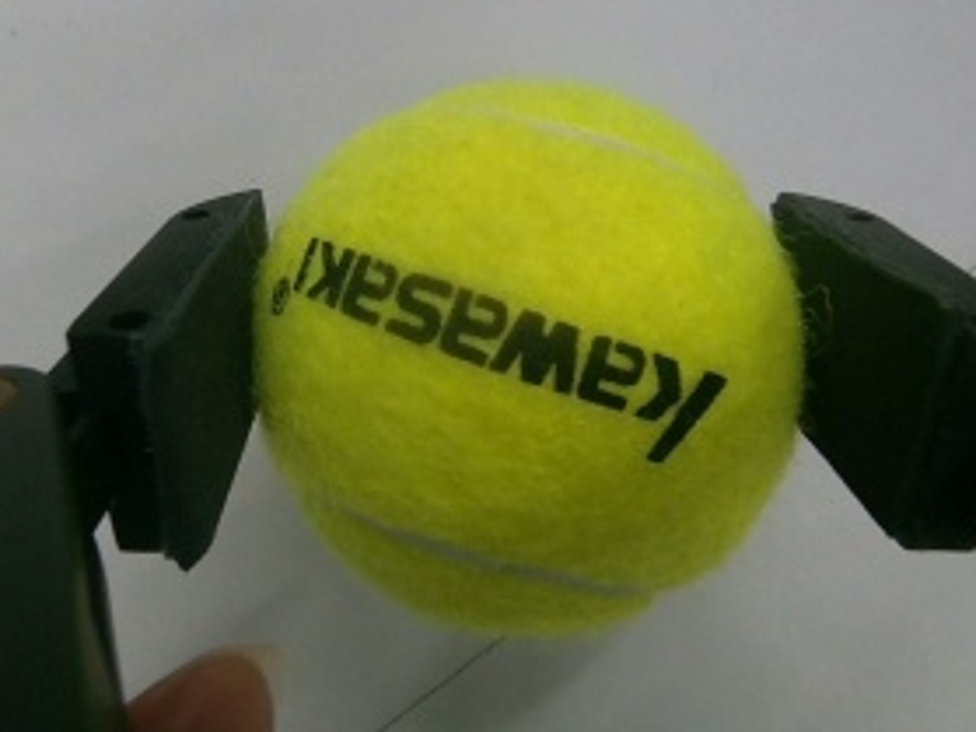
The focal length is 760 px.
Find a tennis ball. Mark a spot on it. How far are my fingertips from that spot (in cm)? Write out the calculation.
Where the fingertips would meet: at (501, 278), depth ≈ 10.8 cm
Tennis ball: at (533, 355), depth ≈ 7.9 cm
Forward = object depth - fingertip depth = 7.9 - 10.8 = -2.9 cm
Right of the fingertips ≈ 0.2 cm
Down from the fingertips ≈ 0.9 cm
Total distance = sqrt(forward^2 + right^2 + down^2) = sqrt((-2.9)^2 + 0.2^2 + 0.9^2) = 3.0 cm
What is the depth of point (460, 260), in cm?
8.1
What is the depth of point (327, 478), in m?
0.09
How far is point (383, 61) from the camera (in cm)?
16.4
